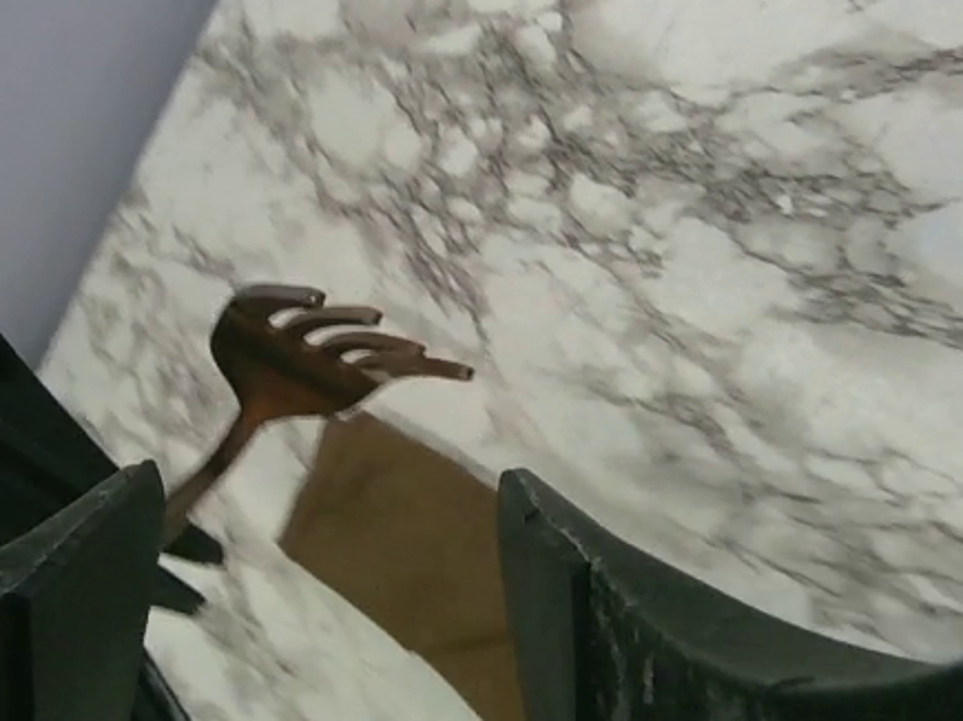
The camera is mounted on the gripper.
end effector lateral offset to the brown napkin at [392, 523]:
2.3cm to the right
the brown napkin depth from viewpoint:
41.5cm
